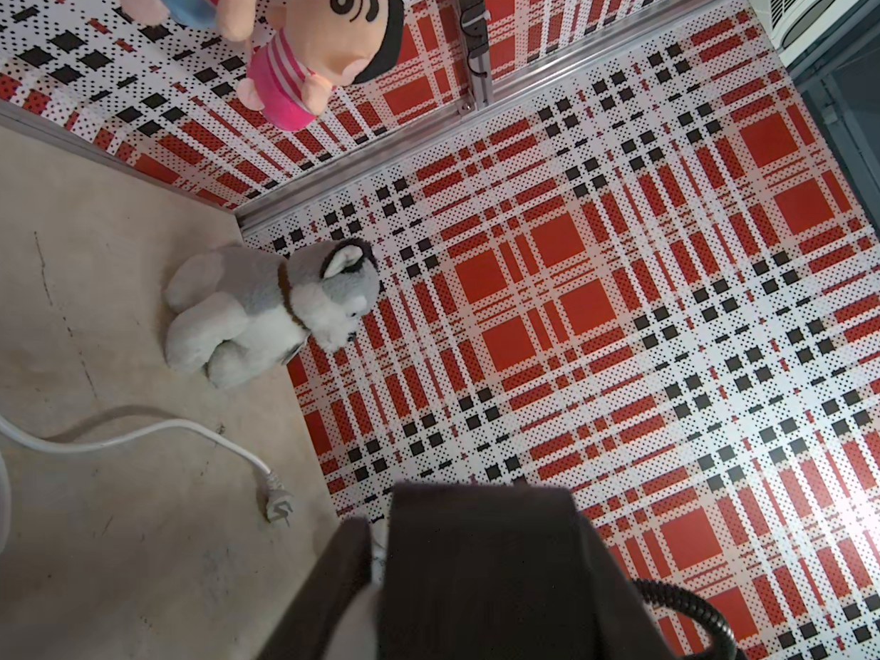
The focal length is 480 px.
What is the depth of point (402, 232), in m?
0.839
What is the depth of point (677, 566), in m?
0.731
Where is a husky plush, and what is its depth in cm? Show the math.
Pixel: (249, 301)
Opposite edges: (173, 320), (372, 308)
Size in pixels = sqrt((372 - 173)^2 + (320 - 308)^2) = 199 px
Physical size: about 21.3 cm
Distance = focal length * physical size / size in pixels = 480 * 21.3 / 199 = 51.4 cm
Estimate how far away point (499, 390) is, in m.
0.790
